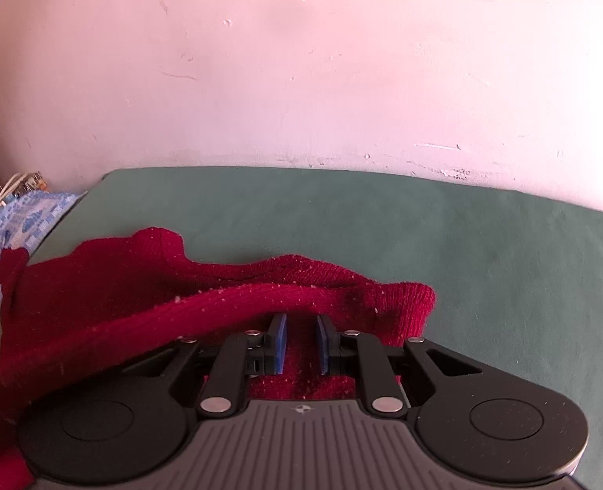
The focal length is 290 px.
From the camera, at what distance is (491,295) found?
147 millimetres

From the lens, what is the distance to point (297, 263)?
16.2cm

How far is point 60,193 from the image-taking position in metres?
0.48

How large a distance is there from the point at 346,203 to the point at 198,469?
21.8cm

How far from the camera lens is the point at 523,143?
0.19 m

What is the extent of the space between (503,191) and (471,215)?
0.170 ft

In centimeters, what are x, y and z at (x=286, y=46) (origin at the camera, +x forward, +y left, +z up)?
(22.7, 1.4, 18.7)

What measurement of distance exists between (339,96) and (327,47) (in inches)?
1.98

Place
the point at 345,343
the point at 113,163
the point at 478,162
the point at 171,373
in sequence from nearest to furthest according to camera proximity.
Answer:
1. the point at 171,373
2. the point at 345,343
3. the point at 478,162
4. the point at 113,163

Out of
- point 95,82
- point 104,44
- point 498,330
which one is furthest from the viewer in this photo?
point 95,82

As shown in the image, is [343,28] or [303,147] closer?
[343,28]

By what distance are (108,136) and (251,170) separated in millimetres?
361

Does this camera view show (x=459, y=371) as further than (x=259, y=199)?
No

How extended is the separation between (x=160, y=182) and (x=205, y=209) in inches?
4.94

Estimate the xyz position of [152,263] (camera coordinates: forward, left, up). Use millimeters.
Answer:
(173, 97, -11)

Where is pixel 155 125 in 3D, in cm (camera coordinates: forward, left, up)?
(36.9, 21.6, 17.9)

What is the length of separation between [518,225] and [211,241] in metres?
0.25

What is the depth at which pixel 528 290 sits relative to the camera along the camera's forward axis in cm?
14.1

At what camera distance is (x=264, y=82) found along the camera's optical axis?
10.42 inches

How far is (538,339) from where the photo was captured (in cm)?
11.9

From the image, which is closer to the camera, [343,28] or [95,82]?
[343,28]

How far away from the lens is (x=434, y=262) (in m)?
0.18

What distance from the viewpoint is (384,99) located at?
0.23 m
